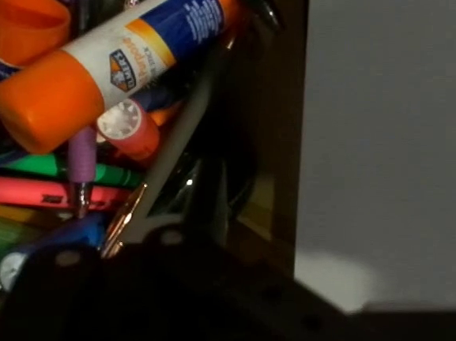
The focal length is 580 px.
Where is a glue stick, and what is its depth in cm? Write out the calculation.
Location: (81, 80)
Opposite edges: (98, 27), (139, 87)
Span in the image = sqrt((139 - 98)^2 + (87 - 27)^2) = 73 px
Real span ≈ 2.5 cm
Depth = focal length * real span / span in the image = 580 * 2.5 / 73 = 19.9 cm
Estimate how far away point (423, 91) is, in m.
0.173
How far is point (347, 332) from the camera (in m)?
0.081
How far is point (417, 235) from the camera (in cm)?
18.0
